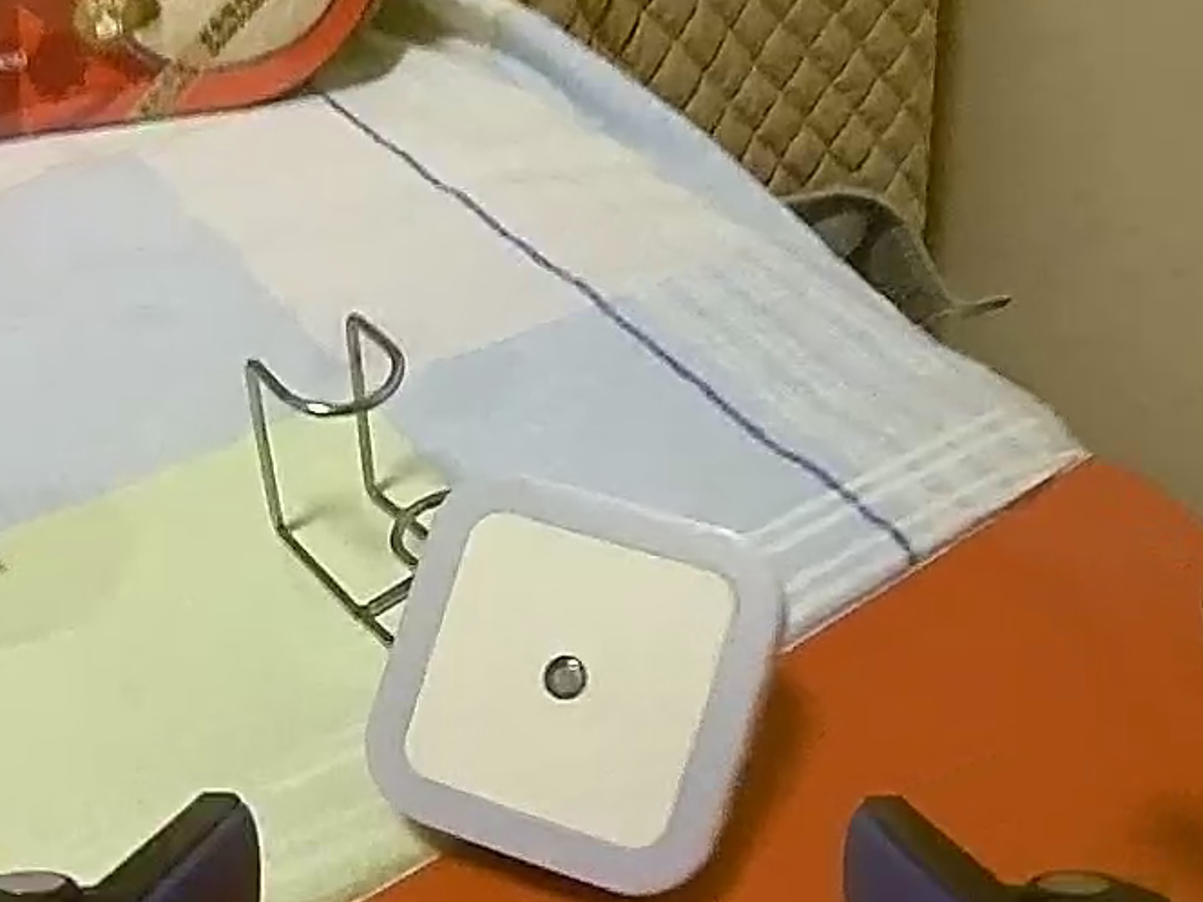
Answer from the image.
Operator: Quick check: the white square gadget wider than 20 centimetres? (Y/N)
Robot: N
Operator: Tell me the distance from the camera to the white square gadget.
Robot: It's roughly 22.6 centimetres from the lens.
